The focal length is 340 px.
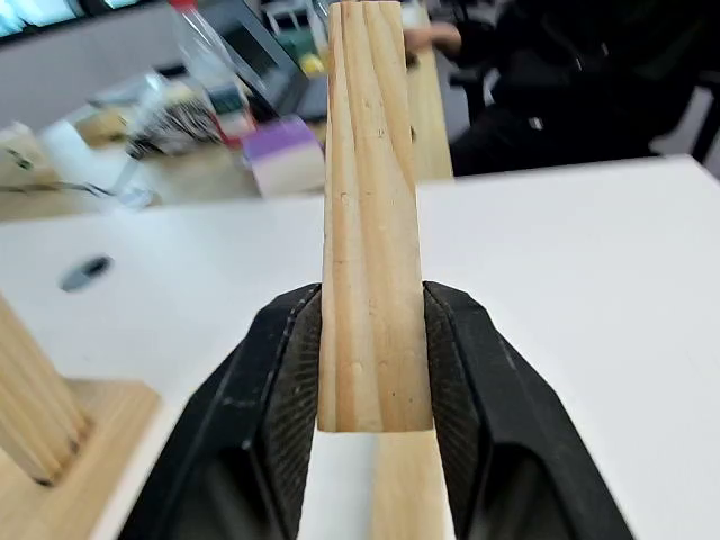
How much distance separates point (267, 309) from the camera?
2.95 inches

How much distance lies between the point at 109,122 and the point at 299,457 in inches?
36.04

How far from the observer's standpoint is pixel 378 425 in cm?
8.0

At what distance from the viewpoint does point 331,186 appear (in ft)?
0.358

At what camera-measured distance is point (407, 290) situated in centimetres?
9.4

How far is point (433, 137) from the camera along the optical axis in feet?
1.536

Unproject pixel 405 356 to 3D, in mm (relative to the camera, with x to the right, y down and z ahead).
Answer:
(9, 20, 87)

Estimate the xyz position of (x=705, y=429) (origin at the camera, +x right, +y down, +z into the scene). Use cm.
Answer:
(17.4, 7.8, 17.3)

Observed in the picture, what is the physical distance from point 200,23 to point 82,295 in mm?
400

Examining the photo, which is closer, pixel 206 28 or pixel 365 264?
pixel 365 264

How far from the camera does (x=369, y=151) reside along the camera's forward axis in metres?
0.111

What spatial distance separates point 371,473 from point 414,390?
0.122 m

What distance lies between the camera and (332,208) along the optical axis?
106mm

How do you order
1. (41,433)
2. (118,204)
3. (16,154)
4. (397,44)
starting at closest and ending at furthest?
(397,44)
(41,433)
(118,204)
(16,154)

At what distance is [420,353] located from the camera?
8.8cm

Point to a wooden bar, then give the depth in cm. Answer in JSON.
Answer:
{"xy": [374, 203], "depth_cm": 10.4}

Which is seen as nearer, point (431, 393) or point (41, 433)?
point (431, 393)

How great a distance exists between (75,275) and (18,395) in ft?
0.720
